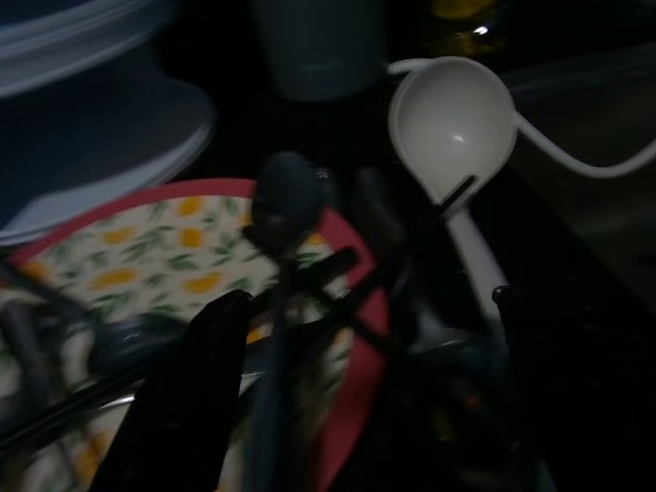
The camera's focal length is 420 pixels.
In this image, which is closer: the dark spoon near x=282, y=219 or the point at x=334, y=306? point at x=334, y=306
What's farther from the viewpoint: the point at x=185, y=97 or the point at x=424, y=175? point at x=185, y=97
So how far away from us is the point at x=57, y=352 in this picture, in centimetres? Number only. 18.5
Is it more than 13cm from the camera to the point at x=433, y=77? yes
